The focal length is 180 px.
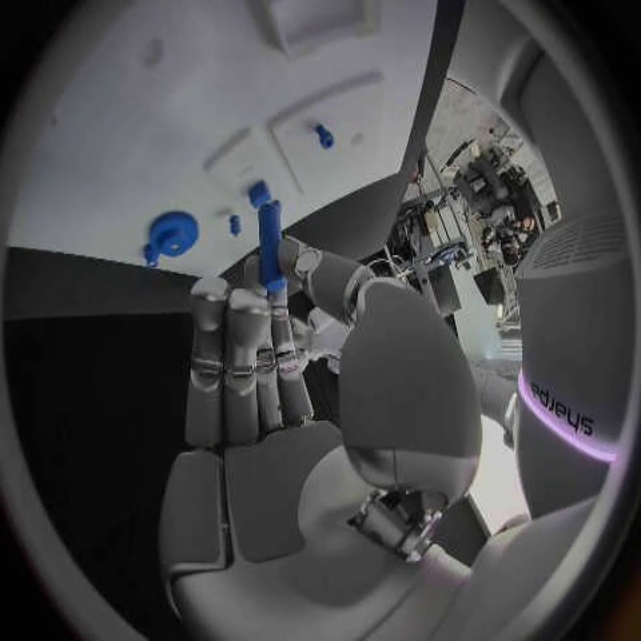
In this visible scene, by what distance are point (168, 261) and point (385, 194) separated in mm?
386

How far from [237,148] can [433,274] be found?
4.984ft

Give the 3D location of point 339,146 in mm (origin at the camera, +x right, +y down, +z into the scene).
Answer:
(27, -154, 162)

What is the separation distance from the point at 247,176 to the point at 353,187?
0.545 feet

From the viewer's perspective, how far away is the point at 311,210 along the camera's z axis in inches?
10.68

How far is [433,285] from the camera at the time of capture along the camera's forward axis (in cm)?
121.5

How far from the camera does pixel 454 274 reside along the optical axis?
2.436m

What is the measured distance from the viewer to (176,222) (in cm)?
15.0

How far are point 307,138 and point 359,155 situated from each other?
0.082m

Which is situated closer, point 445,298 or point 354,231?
point 354,231

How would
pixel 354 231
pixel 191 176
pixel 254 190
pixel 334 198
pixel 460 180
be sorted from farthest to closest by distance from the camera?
pixel 460 180 → pixel 354 231 → pixel 334 198 → pixel 254 190 → pixel 191 176

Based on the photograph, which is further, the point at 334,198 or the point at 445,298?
the point at 445,298

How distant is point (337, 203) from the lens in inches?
11.11

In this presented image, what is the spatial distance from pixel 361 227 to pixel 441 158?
1815 millimetres

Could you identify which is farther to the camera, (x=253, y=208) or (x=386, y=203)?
(x=386, y=203)

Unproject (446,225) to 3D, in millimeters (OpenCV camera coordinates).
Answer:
(2010, -1163, 2166)

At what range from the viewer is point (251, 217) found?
0.225 meters

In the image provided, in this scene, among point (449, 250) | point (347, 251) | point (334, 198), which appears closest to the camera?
point (334, 198)

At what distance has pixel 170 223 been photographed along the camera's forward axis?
145mm

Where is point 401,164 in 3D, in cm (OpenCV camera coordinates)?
(13.7, -19.9, 22.7)

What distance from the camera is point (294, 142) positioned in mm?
142

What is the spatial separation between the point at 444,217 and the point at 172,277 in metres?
3.156

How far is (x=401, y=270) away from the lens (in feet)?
3.997
